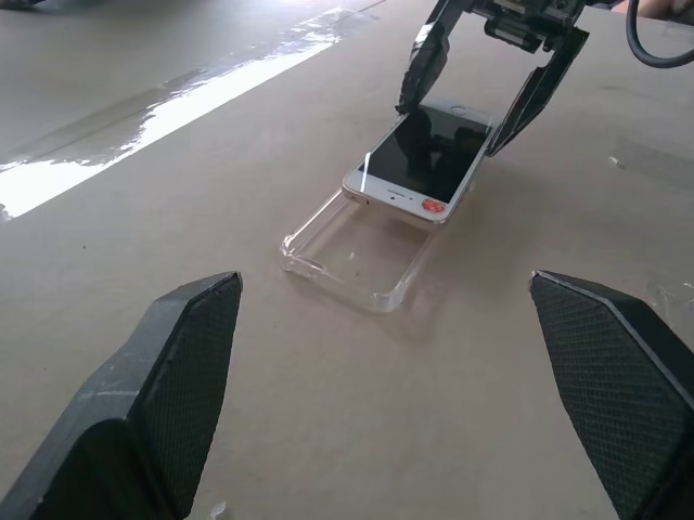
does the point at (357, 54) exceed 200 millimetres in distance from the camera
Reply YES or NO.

YES

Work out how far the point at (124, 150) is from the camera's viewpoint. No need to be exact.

245 millimetres

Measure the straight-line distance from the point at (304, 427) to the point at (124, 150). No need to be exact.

195 millimetres

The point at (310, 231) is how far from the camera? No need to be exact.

212 millimetres

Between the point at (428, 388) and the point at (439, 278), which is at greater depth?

The point at (439, 278)

